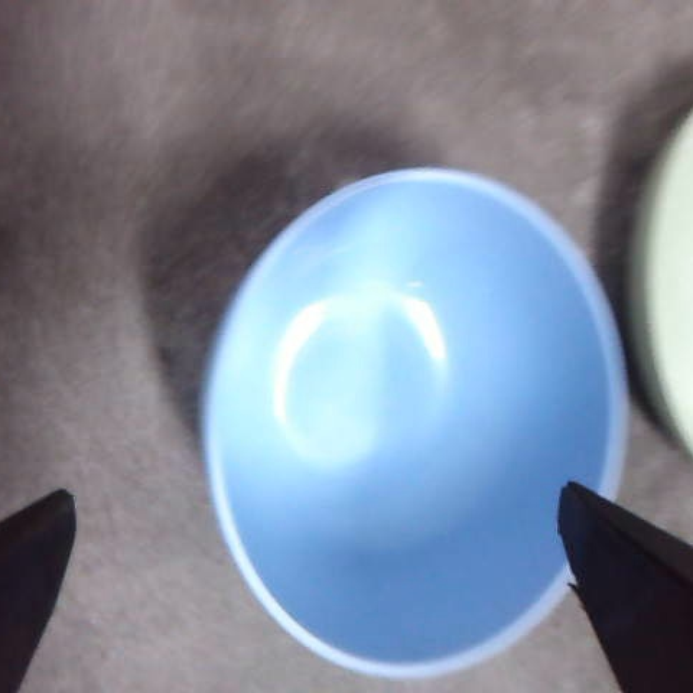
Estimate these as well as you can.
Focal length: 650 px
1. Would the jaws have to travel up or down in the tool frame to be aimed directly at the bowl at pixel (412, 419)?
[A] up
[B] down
B
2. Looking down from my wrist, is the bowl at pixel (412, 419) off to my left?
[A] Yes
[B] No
B
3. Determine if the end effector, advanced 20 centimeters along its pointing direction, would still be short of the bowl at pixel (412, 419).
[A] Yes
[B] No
B
